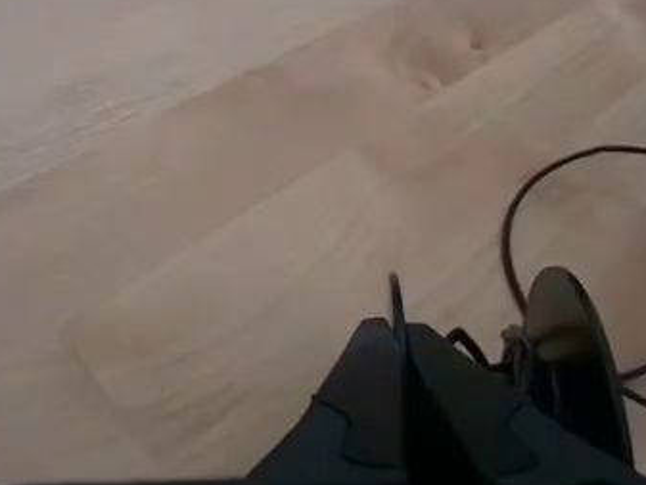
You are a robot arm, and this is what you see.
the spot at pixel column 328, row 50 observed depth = 8.9 inches.
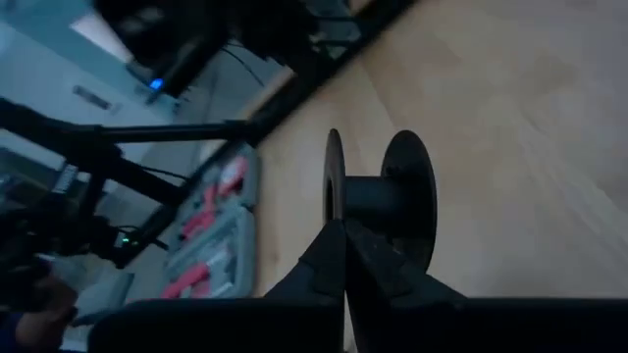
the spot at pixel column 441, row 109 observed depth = 11.3 inches.
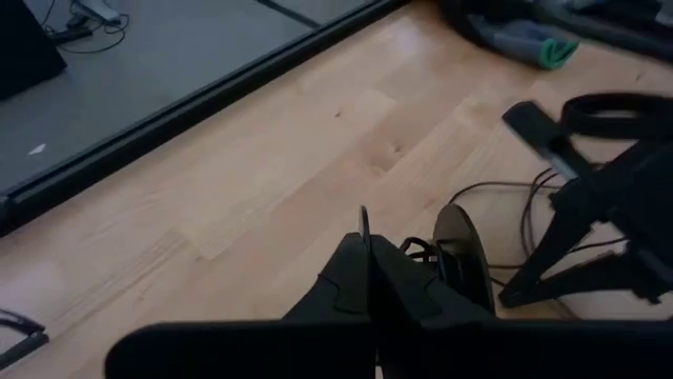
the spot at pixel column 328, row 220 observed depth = 10.4 inches.
